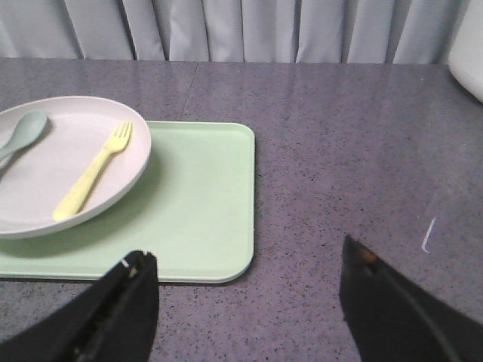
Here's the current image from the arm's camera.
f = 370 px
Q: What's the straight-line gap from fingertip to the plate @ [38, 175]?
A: about 416 mm
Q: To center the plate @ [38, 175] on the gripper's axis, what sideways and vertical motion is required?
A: left 247 mm, then down 91 mm
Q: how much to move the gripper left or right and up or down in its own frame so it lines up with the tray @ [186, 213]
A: left 62 mm, then down 113 mm
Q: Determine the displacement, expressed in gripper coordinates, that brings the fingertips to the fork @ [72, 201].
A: left 188 mm, then down 104 mm, then forward 276 mm
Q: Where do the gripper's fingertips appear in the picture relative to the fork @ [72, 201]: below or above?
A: below
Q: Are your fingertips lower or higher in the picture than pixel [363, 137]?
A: lower
